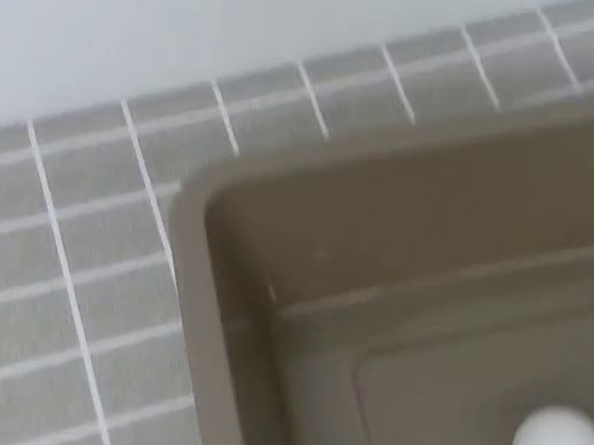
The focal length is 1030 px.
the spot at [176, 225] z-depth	409mm
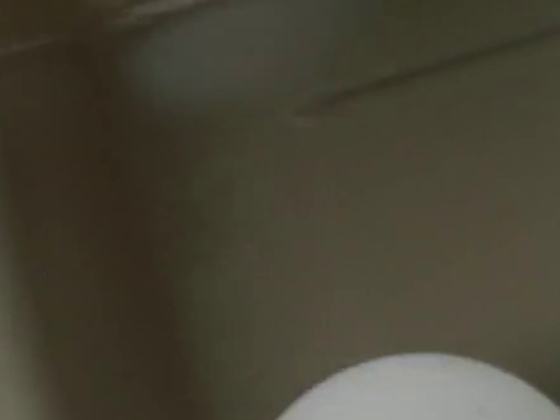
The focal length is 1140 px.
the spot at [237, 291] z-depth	252mm
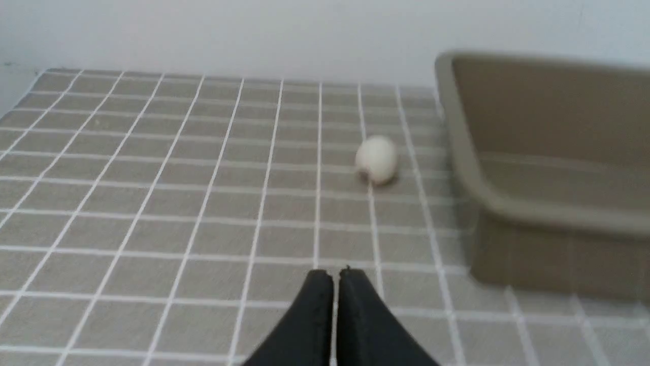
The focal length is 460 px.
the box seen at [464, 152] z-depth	308mm
